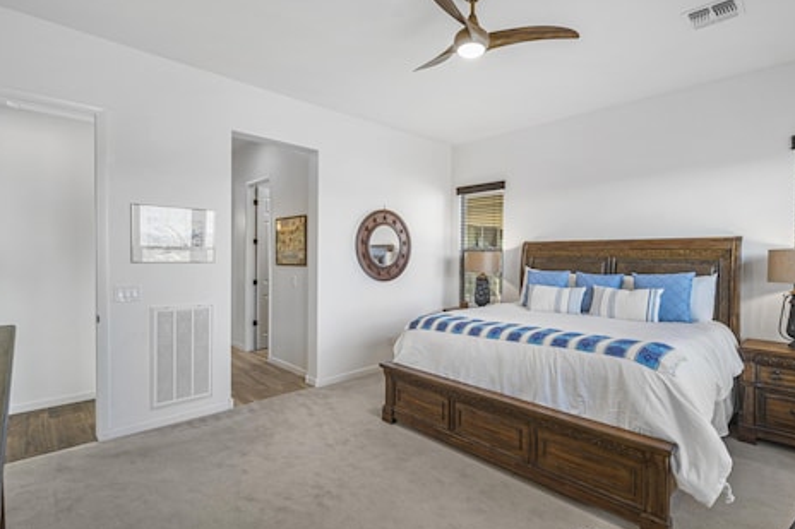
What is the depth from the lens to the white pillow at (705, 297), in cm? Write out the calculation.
Opposite edges: (705, 275), (702, 321)
True span across the line of sight ≈ 38.9 cm
Span in pixels = sqrt((705 - 702)^2 + (321 - 275)^2) = 46 px
Focal length ≈ 430 px
Distance from the camera = focal length * true span / span in pixels = 430 * 38.9 / 46 = 363.6 cm
